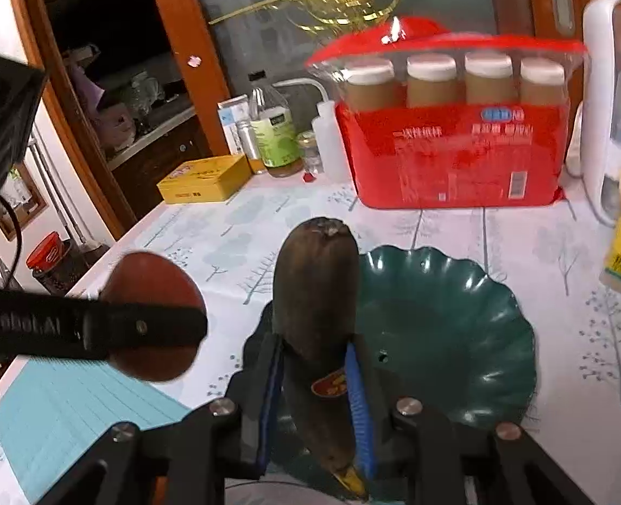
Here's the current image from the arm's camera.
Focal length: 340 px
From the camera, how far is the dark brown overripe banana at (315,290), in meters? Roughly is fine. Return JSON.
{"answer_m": 0.10}
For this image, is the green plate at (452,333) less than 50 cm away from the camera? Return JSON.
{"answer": true}
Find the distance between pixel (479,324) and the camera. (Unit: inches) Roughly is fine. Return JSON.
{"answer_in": 10}
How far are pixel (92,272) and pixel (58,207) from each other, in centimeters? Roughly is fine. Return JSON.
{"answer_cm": 103}
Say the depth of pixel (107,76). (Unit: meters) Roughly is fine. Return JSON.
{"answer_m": 1.29}
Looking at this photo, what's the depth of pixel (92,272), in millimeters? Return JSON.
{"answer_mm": 526}
